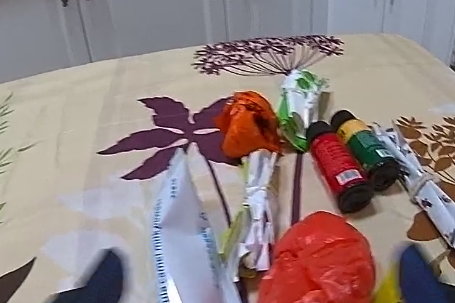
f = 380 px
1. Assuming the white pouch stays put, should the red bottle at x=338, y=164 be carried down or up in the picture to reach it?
Down
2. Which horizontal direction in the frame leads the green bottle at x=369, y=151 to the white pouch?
Left
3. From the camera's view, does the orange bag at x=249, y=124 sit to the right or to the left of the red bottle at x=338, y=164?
Left
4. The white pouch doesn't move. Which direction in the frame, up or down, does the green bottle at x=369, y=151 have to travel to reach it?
Down
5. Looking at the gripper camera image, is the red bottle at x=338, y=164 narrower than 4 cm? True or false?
True
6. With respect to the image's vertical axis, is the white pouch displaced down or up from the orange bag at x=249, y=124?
Down
